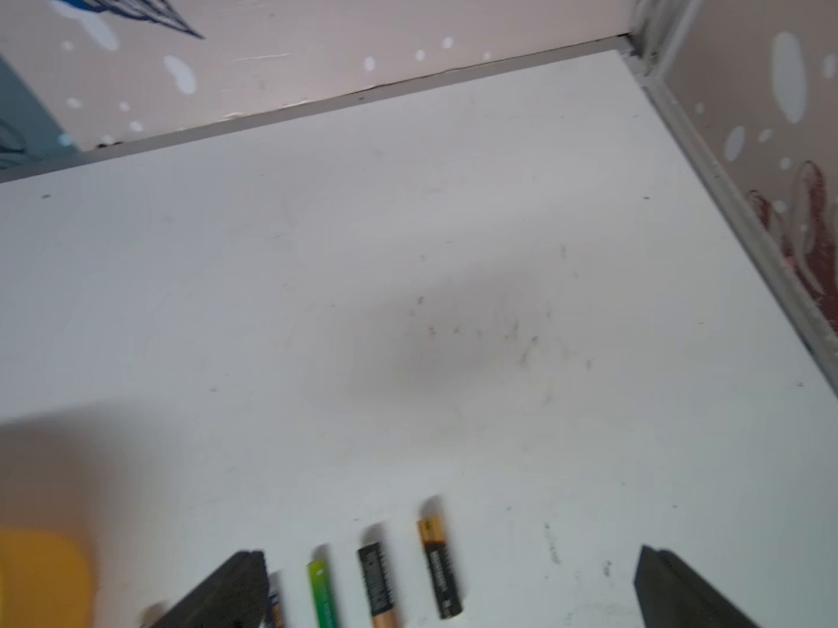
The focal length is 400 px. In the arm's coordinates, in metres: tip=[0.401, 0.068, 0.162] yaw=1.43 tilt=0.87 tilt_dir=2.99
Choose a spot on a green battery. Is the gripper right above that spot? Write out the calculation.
Green battery: pixel (325, 601)
Where the gripper would land: (443, 547)
Error right in the image ≈ -0.065 m
Error up in the image ≈ -0.024 m
Image right, in the arm's axes = (cos(yaw), sin(yaw)) = (cos(1.43), sin(1.43)) = (0.140, 0.990)
Image up, in the arm's axes = (-sin(yaw), cos(yaw)) = (-0.990, 0.140)
Move = error right × image right + error up × image up = -0.065 × (0.140, 0.990) + (-0.024) × (-0.990, 0.140) = (0.015, -0.068) m
New position = tip + move = (0.401, 0.068) + (0.015, -0.068) = (0.416, 0.000) m
Distance to move = √(0.015² + (-0.068)²) = 0.070 m
Lined up (within 0.02 m)? 0.070 ≥ 0.02, so no
